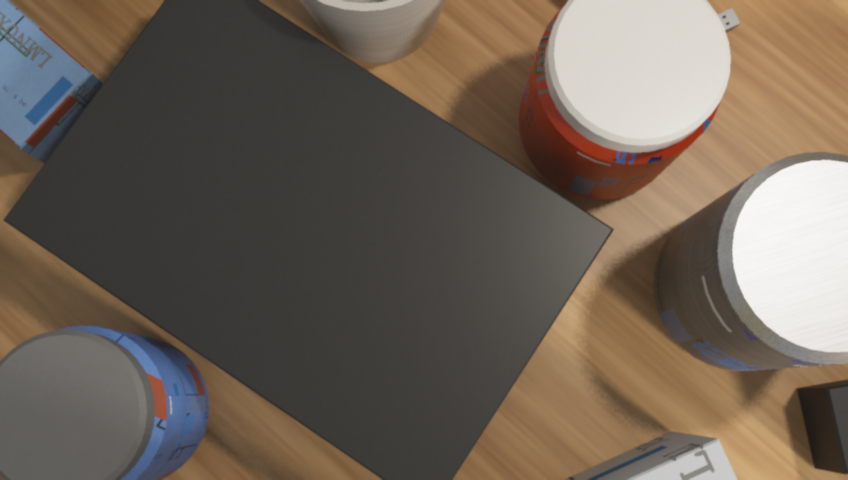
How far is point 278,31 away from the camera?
407 millimetres

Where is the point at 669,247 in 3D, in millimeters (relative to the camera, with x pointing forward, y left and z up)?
(436, -105, -3)

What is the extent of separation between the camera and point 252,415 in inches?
17.71

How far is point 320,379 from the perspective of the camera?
0.387 metres

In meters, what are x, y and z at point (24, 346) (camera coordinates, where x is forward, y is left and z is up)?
(0.357, 0.139, -0.037)

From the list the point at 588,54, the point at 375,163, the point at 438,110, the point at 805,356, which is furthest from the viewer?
the point at 438,110

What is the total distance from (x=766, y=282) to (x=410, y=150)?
14.1 centimetres

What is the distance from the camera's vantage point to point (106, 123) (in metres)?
0.402

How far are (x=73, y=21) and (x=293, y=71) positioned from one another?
13.8 cm

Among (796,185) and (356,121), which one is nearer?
(796,185)

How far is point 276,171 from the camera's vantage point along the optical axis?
0.399m

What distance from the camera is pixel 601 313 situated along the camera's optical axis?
456mm

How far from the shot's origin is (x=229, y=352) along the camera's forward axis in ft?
1.275

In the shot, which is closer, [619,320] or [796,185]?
[796,185]

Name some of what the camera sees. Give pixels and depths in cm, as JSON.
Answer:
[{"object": "can", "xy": [763, 270], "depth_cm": 34.8}]

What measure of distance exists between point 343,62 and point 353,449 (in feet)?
0.494

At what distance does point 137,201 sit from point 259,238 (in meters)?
0.050

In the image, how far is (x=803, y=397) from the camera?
0.444 meters
